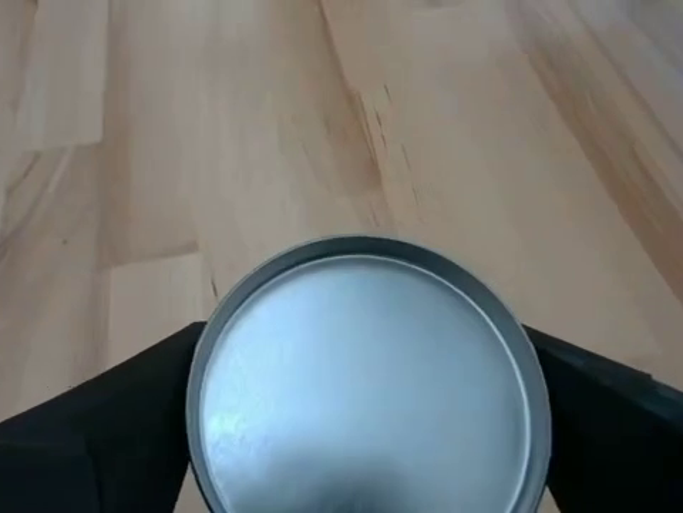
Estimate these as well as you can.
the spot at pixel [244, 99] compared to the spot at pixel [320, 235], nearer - the spot at pixel [320, 235]
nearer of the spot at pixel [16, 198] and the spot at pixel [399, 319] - the spot at pixel [399, 319]
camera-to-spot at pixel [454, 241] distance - 22.0 centimetres
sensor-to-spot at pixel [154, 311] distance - 19.8 centimetres
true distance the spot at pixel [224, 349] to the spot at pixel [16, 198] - 19.6 centimetres
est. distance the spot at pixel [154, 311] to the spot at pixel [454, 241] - 14.0 centimetres
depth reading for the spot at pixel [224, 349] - 8.8 centimetres
